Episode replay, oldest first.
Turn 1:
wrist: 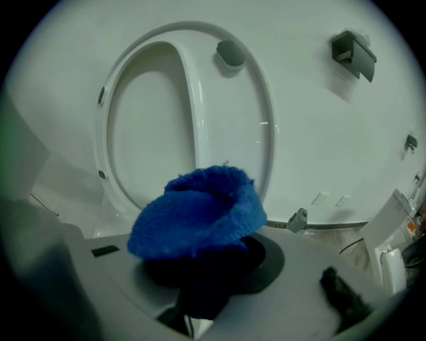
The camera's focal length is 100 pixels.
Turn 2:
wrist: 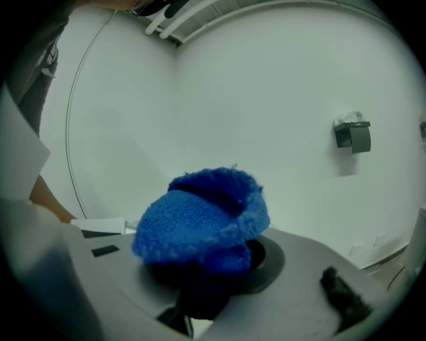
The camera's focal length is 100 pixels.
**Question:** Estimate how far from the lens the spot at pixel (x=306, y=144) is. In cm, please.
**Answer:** 37.2 cm.

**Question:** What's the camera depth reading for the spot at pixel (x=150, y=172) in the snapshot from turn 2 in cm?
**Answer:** 60.9 cm.

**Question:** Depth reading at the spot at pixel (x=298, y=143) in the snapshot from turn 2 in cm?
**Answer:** 39.2 cm.

